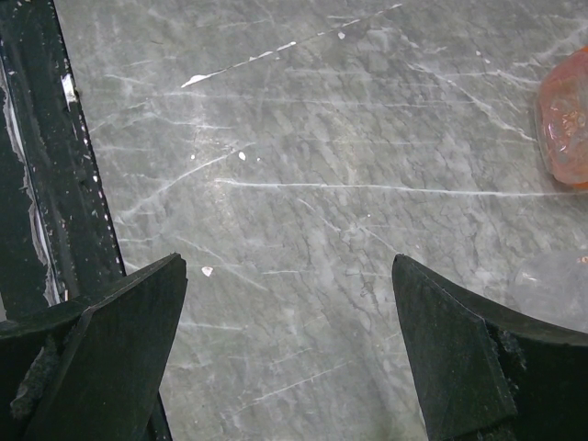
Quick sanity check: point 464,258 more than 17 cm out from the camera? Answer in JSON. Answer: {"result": true}
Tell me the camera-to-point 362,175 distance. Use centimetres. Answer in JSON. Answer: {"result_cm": 31.3}
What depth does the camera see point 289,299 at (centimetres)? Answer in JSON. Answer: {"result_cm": 30.8}
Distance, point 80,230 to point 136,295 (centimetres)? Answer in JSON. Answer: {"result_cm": 27.3}
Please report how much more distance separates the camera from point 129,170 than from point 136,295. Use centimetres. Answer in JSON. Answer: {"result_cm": 22.7}
